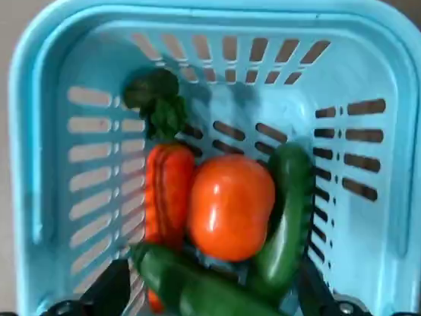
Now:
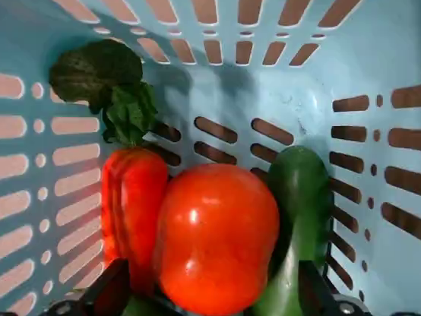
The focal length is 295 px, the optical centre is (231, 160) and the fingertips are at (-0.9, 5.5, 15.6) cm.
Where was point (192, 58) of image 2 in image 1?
[215, 79]
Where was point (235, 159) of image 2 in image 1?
[243, 153]
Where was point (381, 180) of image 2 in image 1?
[342, 163]
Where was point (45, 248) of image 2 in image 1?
[116, 207]
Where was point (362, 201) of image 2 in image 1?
[332, 179]
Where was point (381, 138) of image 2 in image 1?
[342, 135]
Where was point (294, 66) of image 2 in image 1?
[287, 85]
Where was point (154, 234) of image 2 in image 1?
[185, 205]
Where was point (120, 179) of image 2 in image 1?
[162, 165]
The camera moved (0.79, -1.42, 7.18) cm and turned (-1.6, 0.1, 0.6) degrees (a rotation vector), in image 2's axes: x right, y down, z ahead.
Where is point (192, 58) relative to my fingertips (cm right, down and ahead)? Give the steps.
In image 1: (215, 79)
Lens distortion: small
With the camera's turn undone = (215, 79) rotated by (1.6, -0.1, -0.6) degrees = (213, 70)
Shift in x = 213 - 192 = 21 px
Pixels from centre = 213 - 231 = -18 px
Depth = (focal length * move right - pixels from centre * move ahead) / shift = (295 * 0.79 - (-18) * 7.18) / 21 = (233.05 - (-129.24)) / 21 = 362.29 / 21 = 17.3 cm
Right of the camera = (x - centre x) * depth / focal length = (192 - 231) * 17.3 / 295 = -2.3 cm
Down from the camera = (y - centre y) * depth / focal length = (58 - 160) * 17.3 / 295 = -6.0 cm
Offset = (right, down, depth) - fingertips = (-2.3, -6.0, 17.3) - (-0.9, 5.5, 15.6) = (-1.4, -11.5, 1.7) cm
Between the fingers? no
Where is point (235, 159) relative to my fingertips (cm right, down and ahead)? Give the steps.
In image 1: (243, 153)
Lens distortion: small
With the camera's turn undone = (243, 153) rotated by (1.6, -0.1, -0.6) degrees = (242, 145)
Shift in y = 145 - 159 = -14 px
Pixels from centre = 145 - 160 = -15 px
Depth = (focal length * move down - pixels from centre * move ahead) / shift = (295 * (-1.42) - (-15) * 7.18) / (-14) = (-418.9 - (-107.7)) / (-14) = -311.2 / (-14) = 22.2 cm
Right of the camera = (x - centre x) * depth / focal length = (235 - 231) * 22.2 / 295 = 0.3 cm
Down from the camera = (y - centre y) * depth / focal length = (159 - 160) * 22.2 / 295 = -0.1 cm
Offset = (right, down, depth) - fingertips = (0.3, -0.1, 22.2) - (-0.9, 5.5, 15.6) = (1.2, -5.6, 6.6) cm
Between the fingers? no
